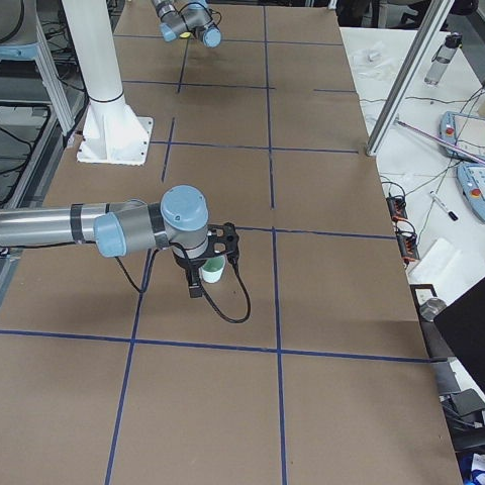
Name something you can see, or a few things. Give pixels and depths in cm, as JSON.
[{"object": "clear water bottle", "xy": [443, 57], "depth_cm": 182.0}, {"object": "aluminium frame post", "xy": [437, 17], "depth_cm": 101.6}, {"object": "white pedestal column with base", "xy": [114, 133], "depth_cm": 138.3}]
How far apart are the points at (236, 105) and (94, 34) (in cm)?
71.4
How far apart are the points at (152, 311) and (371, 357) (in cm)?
61.1
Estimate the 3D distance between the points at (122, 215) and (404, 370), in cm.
84.3
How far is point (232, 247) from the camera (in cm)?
74.5
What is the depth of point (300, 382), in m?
0.96
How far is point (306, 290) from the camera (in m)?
1.11
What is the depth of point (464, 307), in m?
0.88
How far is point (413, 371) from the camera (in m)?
0.98
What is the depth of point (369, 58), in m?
1.97
